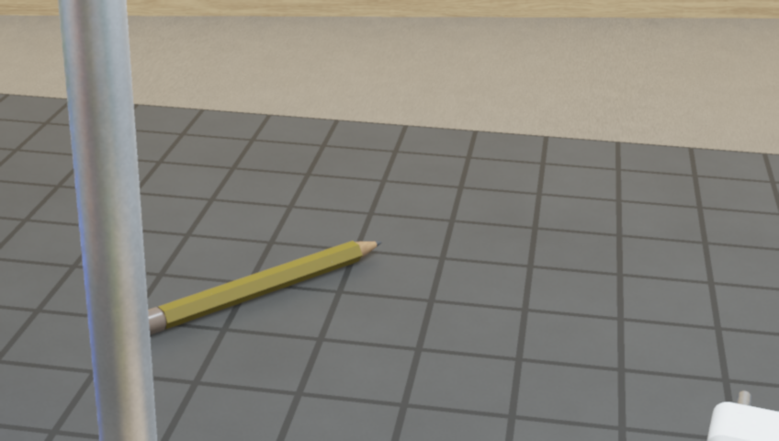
1. Camera distance of the pencil at <256, 285>, in centimeters? Use a full sentence.
Judging by eye, the pencil at <256, 285> is 47 centimeters from the camera.
2. Which is nearer in depth, the surface at <116, 414> or the surface at <392, 161>? Use a full sentence.
The nearer to the camera, of the surface at <116, 414> and the surface at <392, 161>, is the surface at <116, 414>.
3. Work out how far the surface at <147, 393> is from the camera's viewpoint. [centimeters] Use a full sentence.
Judging by eye, the surface at <147, 393> is 29 centimeters from the camera.
4. Compare the surface at <726, 423> with the surface at <300, 242>: which one is closer to the camera? Use a full sentence.
Depth-wise, of the surface at <726, 423> and the surface at <300, 242>, the nearer is the surface at <726, 423>.
5. Need depth of the surface at <77, 172> from the camera. [centimeters] Use a full sentence.
The picture puts the surface at <77, 172> at a depth of 26 centimeters.
6. Estimate the camera's range to the surface at <150, 48>. [centimeters] Use a full sentence.
The depth of the surface at <150, 48> is 269 centimeters.
